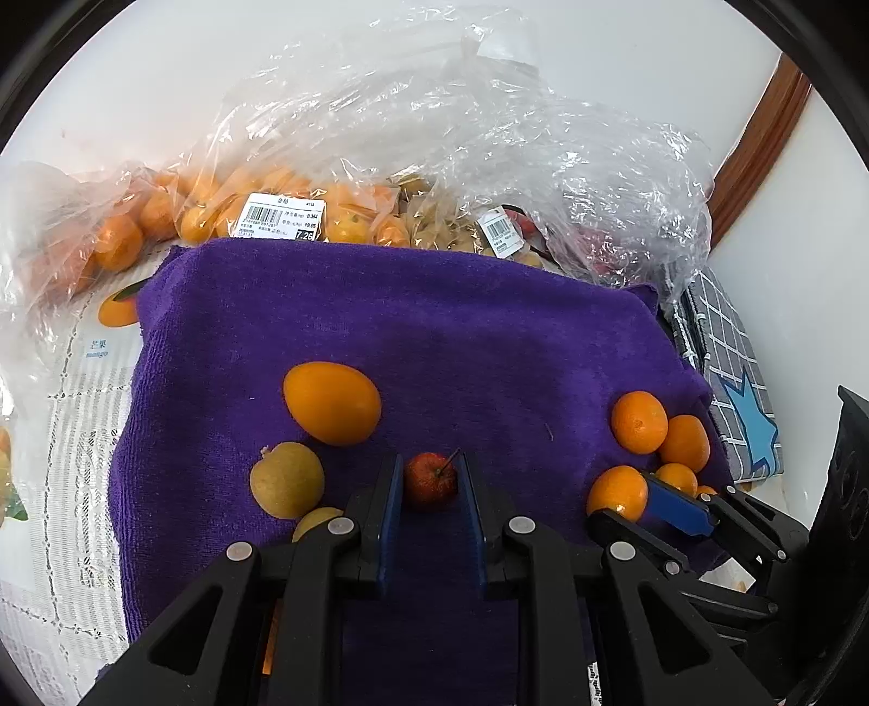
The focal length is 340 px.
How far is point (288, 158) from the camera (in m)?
0.18
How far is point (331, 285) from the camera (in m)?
0.17
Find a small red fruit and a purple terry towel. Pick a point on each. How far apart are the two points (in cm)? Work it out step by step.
Small red fruit: pixel (429, 479), depth ≈ 12.0 cm
Purple terry towel: pixel (502, 361), depth ≈ 19.2 cm
Gap in the image plane ≈ 6.3 cm
Depth gap = 19.2 - 12.0 = 7.2 cm
Distance = √(gap in the image plane² + depth gap²) = √(6.3² + 7.2²) = 9.6 cm
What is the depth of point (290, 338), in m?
0.15
